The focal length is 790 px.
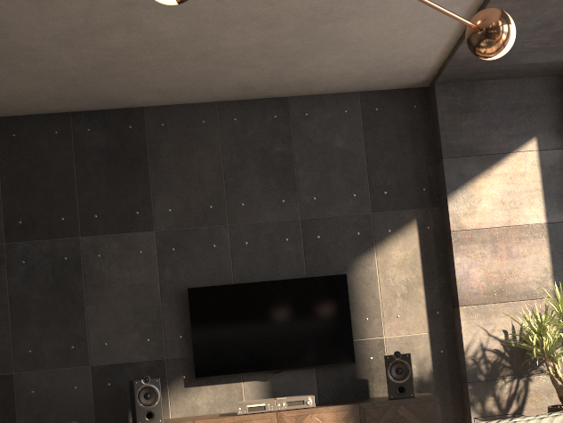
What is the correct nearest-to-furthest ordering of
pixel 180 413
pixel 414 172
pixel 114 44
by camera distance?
pixel 114 44 < pixel 180 413 < pixel 414 172

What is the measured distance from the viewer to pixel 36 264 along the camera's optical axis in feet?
20.5

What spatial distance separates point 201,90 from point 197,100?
0.23 m

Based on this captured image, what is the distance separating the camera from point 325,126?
258 inches

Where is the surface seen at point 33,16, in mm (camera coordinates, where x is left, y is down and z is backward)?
(1442, -1123, -4792)

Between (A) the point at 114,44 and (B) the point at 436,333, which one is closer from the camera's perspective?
(A) the point at 114,44

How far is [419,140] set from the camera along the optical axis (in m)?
6.55

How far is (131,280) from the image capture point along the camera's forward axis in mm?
6251

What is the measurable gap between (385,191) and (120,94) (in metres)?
2.22

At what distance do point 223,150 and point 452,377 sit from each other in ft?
8.53

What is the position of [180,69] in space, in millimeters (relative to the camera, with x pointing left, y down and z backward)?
(720, -1005, -5787)

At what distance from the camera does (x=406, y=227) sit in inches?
253

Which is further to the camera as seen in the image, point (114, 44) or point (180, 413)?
point (180, 413)

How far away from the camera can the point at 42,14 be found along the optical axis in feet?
15.7

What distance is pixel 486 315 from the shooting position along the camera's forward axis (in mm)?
6106

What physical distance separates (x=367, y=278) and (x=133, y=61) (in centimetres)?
243

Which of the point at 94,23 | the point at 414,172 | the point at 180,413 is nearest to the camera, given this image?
the point at 94,23

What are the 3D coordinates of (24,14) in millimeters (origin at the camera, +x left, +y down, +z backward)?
(1482, -1124, -4758)

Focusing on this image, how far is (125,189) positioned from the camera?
6382 millimetres

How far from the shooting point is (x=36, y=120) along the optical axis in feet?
21.2

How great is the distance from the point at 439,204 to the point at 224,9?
2.53 metres

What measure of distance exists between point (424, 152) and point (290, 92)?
1206 millimetres

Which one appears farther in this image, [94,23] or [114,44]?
[114,44]
